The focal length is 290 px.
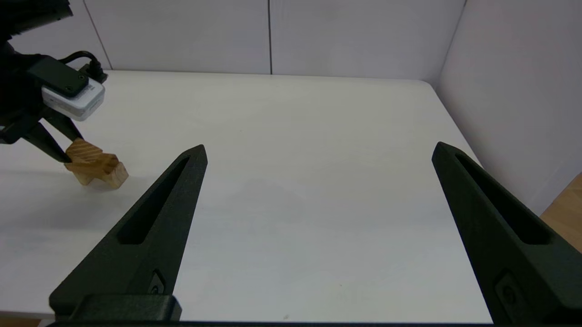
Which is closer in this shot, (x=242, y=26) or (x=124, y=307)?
(x=124, y=307)

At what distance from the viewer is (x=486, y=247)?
0.284ft

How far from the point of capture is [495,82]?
1.535ft

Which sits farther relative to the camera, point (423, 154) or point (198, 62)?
point (198, 62)

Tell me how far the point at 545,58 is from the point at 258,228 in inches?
16.82

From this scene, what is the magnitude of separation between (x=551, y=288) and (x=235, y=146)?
45.0cm

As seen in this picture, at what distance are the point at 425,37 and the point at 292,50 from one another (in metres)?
0.28

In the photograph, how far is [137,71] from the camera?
0.70 meters

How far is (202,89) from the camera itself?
2.091 feet

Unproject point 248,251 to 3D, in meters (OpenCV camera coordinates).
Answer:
(-0.050, 0.100, 0.337)

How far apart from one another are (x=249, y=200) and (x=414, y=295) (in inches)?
8.80

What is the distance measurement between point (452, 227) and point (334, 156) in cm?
19.2

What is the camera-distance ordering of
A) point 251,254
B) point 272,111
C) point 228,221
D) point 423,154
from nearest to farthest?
1. point 251,254
2. point 228,221
3. point 423,154
4. point 272,111

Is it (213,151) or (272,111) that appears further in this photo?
(272,111)

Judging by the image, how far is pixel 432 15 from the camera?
1.888 ft

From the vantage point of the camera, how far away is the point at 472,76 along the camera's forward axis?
1.745 ft

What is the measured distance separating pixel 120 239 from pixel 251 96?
1.844 feet

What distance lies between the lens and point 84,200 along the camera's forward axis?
1.292 feet

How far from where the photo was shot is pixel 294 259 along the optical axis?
330 mm

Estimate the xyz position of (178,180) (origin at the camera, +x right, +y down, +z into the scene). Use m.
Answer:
(-0.038, 0.005, 0.098)

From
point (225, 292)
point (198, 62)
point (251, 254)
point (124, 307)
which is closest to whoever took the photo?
point (124, 307)

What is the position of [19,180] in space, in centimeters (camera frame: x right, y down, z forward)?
(-39.4, 2.2, 42.3)

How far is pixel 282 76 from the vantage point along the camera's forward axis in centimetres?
68.3
